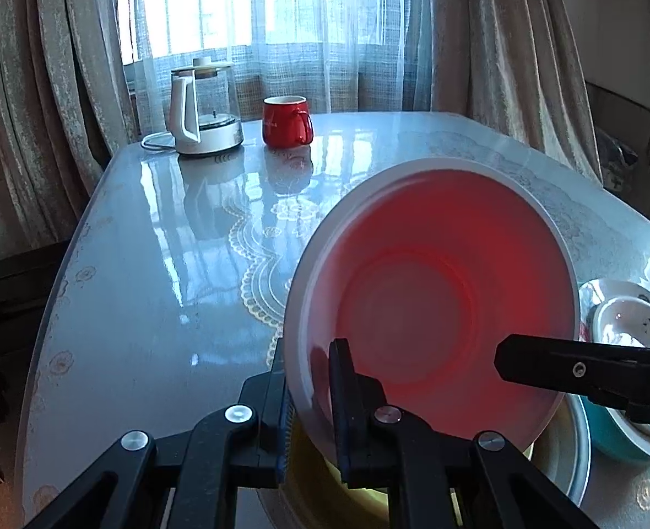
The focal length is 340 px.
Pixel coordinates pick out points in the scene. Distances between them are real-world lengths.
The Euclidean distance from point (324, 353) to point (50, 222) measures 48 in.
Between point (499, 96) and point (589, 251), the lens is nearest to point (589, 251).
The straight-line distance between point (196, 199) and point (299, 509) is 15 in.
Point (324, 353) sits 4 in from the camera.
Along the camera's viewing axis, point (299, 509) is 6 in out.
The direct distance between point (339, 36) and point (589, 251) works out to 39 in.
